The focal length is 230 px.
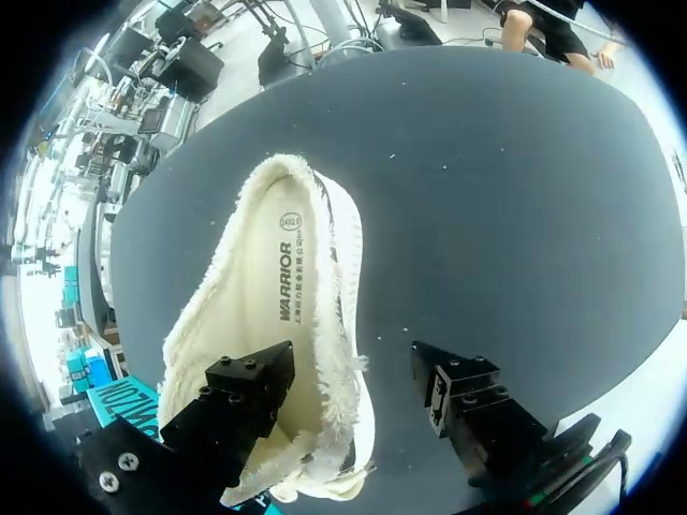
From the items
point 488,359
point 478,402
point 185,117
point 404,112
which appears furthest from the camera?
point 185,117

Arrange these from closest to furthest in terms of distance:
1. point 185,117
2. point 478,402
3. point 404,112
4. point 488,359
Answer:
point 478,402
point 488,359
point 404,112
point 185,117

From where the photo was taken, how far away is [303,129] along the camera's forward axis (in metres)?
0.21

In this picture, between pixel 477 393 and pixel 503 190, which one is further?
pixel 503 190

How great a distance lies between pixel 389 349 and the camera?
6.24 inches

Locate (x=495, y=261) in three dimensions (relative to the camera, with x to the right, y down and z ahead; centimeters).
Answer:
(11.3, 0.4, 14.1)

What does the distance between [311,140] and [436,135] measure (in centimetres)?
11.9

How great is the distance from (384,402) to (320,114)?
280 mm

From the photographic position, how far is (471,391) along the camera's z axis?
0.07 meters

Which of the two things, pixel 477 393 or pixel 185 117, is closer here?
pixel 477 393

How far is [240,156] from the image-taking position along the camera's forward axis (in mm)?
237

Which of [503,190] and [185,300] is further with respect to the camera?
[185,300]

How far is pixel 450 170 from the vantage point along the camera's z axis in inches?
6.30

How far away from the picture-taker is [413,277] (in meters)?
0.16

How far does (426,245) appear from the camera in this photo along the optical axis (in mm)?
160

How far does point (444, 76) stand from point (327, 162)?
0.548 feet

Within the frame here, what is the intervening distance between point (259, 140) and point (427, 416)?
328 mm

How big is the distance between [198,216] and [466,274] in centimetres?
30.2

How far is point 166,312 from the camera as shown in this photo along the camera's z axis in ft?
0.82

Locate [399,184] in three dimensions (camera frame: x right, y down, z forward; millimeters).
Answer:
(45, -58, 172)

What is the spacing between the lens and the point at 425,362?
90mm

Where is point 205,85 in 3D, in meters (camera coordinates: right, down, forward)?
(-1.220, -1.519, 1.297)

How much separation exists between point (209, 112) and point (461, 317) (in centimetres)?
209.6
